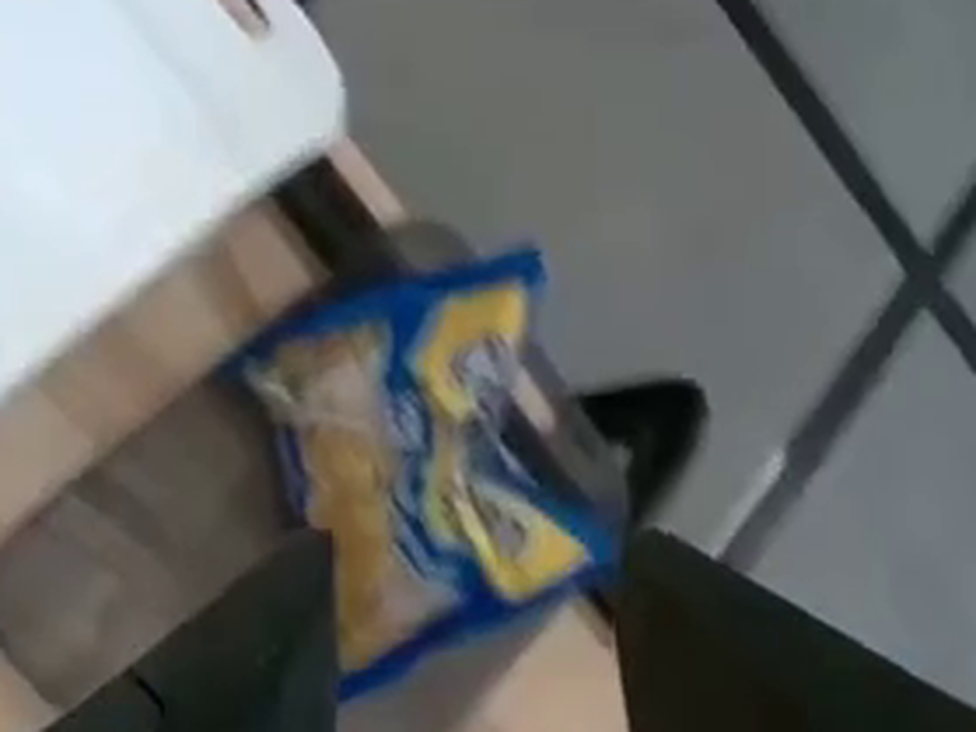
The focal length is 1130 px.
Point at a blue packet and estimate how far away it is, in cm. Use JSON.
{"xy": [414, 457], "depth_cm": 37.7}
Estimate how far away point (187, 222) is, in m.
0.36
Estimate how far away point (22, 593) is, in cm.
37.7
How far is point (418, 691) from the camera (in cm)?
44.1
